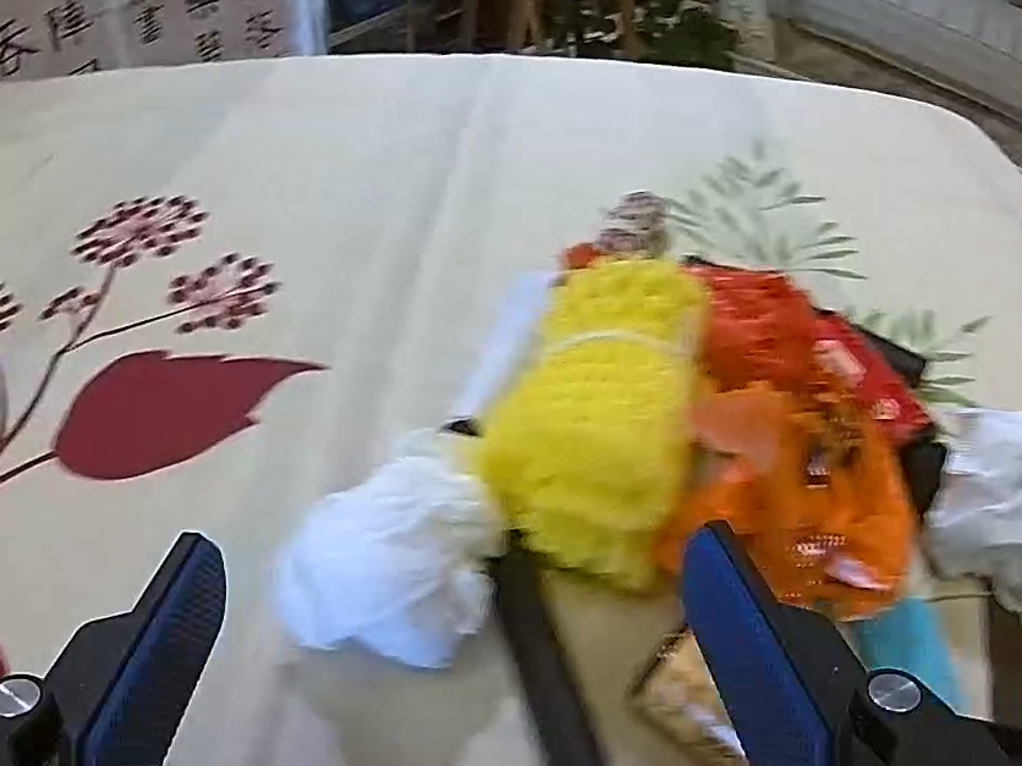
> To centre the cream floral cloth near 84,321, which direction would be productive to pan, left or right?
left
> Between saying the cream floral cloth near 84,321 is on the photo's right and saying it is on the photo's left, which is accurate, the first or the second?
the second
